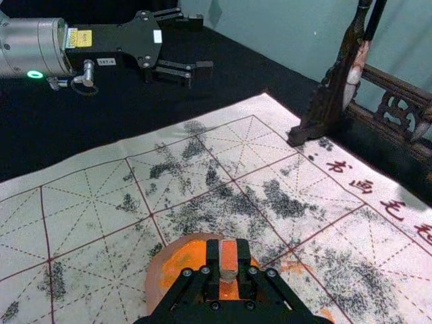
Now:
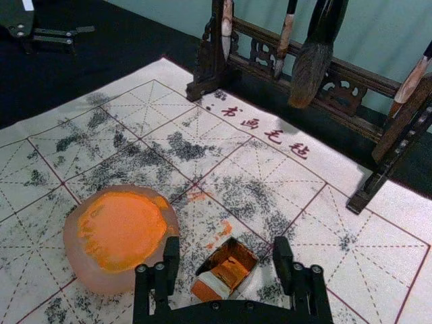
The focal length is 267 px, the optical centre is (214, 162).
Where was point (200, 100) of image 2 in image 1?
[302, 147]
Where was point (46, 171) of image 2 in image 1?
[138, 198]
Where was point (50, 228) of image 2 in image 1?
[133, 263]
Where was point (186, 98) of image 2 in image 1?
[287, 141]
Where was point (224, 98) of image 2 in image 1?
[330, 149]
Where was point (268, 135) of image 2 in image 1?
[386, 206]
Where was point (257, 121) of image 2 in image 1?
[370, 184]
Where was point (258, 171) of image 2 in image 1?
[372, 252]
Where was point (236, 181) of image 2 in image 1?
[342, 259]
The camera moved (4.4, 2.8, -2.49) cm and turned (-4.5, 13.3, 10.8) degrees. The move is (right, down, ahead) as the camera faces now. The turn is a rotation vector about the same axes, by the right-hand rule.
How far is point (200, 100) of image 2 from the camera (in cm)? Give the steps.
In image 1: (302, 147)
Lens distortion: small
Without the rotation = (302, 147) rotated by (4.5, -13.3, -10.8) degrees = (232, 117)
Disparity in x = 232 - 200 = 32 px
Pixels from centre = 232 - 214 = 18 px
Depth = (focal length * move right - pixels from centre * move ahead) / disparity = (267 * 4.4 - 18 * (-2.49)) / 32 = (1174.8 - (-44.82)) / 32 = 1219.62 / 32 = 38.1 cm
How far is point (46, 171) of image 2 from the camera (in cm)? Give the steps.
In image 1: (138, 198)
Lens distortion: small
Without the rotation = (138, 198) rotated by (4.5, -13.3, -10.8) degrees = (74, 200)
Disparity in y = 200 - 171 = 29 px
Pixels from centre = 200 - 162 = 38 px
Depth = (focal length * move down - pixels from centre * move ahead) / disparity = (267 * 2.8 - 38 * (-2.49)) / 29 = (747.6 - (-94.62)) / 29 = 842.22 / 29 = 29.0 cm
